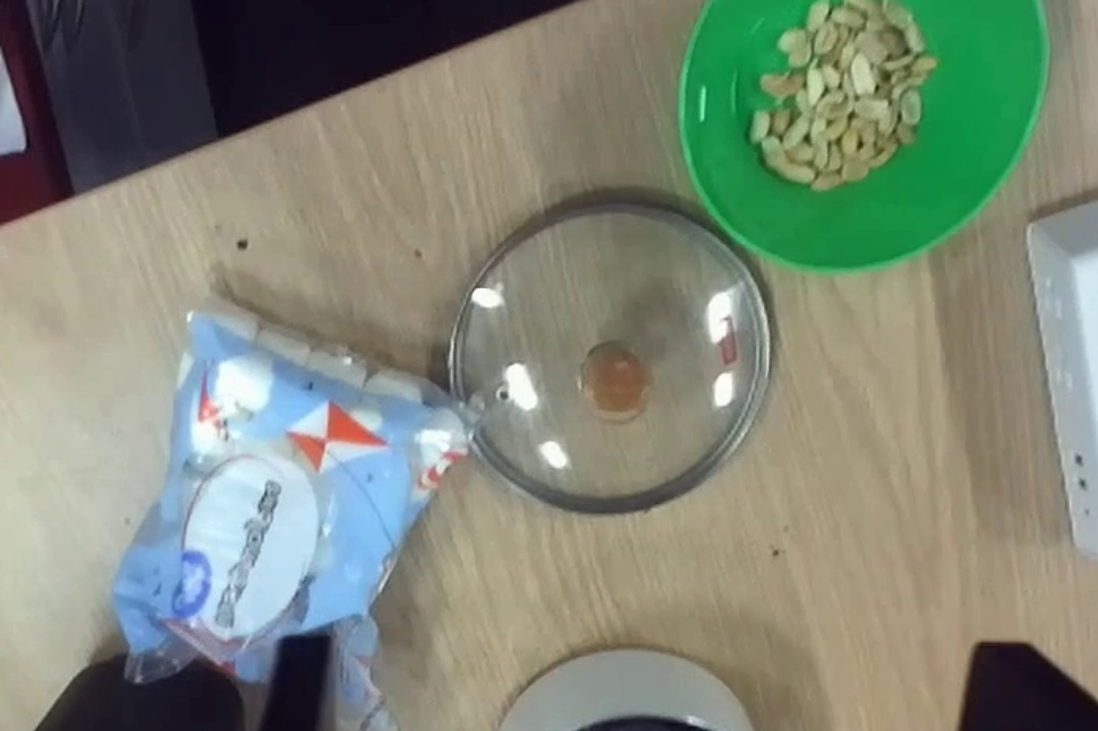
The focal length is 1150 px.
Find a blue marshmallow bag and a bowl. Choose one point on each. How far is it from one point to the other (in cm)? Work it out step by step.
Blue marshmallow bag: pixel (319, 441), depth ≈ 59.7 cm
Bowl: pixel (878, 221), depth ≈ 54.7 cm
Gap in the image plane ≈ 28.8 cm
Depth gap = 59.7 − 54.7 = 5.0 cm
Straight-line distance = √(gap in the image plane² + depth gap²) = √(28.8² + 5.0²) = 29.2 cm
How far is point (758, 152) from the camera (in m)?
0.58
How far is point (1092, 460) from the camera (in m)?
0.59
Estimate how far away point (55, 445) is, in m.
0.67
